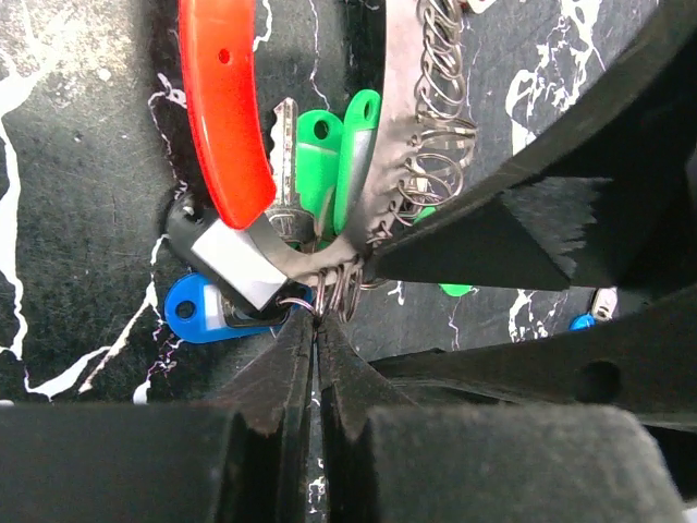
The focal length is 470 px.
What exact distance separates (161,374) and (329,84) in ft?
0.35

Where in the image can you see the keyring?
[402, 131]

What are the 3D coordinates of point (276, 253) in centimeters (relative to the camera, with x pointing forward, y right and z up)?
(14.1, -2.2, 0.2)

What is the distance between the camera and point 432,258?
0.15 meters

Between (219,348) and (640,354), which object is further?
(219,348)

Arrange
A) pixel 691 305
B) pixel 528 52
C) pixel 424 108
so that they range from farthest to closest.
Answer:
pixel 528 52 → pixel 424 108 → pixel 691 305

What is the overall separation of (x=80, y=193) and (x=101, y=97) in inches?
0.99

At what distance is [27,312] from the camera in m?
0.12

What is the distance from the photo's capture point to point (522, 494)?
30mm

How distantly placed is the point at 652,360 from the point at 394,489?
6.4cm

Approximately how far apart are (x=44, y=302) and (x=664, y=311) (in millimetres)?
137

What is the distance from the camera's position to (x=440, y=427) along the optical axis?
0.03 m

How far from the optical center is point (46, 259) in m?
0.12

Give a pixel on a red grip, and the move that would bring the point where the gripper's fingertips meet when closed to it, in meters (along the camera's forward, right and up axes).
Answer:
(221,109), offset (-0.040, -0.019, 0.055)

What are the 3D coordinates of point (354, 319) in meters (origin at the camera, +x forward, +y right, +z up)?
(0.180, 0.002, -0.022)

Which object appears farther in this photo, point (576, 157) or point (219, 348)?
point (219, 348)

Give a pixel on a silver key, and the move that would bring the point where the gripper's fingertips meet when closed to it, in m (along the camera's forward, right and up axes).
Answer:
(282, 143), offset (-0.007, -0.009, 0.055)

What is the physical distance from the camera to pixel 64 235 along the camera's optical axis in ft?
0.39

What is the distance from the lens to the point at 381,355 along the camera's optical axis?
0.633ft

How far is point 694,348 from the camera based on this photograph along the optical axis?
71 mm
